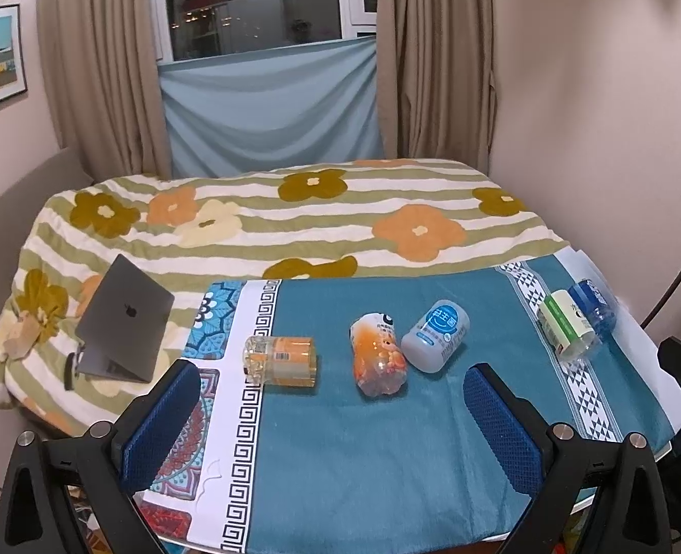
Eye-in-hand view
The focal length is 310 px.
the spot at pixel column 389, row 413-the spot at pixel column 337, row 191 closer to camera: the spot at pixel column 389, row 413
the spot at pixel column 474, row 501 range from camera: 237 millimetres
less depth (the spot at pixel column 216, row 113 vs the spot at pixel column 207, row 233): the spot at pixel column 207, row 233
